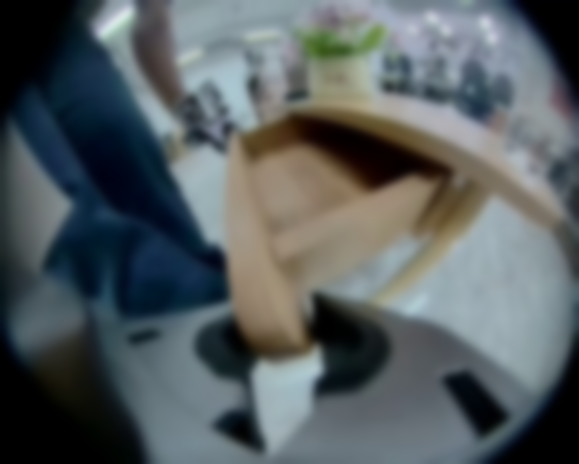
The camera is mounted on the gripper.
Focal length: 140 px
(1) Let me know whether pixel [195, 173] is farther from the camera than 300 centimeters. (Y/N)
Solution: N
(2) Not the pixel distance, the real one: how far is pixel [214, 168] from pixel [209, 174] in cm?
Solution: 12 centimeters
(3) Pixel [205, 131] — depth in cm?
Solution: 22 centimeters
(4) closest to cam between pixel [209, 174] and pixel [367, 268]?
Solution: pixel [367, 268]
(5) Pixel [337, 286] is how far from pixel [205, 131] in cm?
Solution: 57 centimeters
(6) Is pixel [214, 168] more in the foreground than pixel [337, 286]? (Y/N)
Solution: N
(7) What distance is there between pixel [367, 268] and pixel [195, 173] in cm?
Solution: 193 centimeters
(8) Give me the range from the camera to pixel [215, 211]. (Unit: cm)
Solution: 83 centimeters
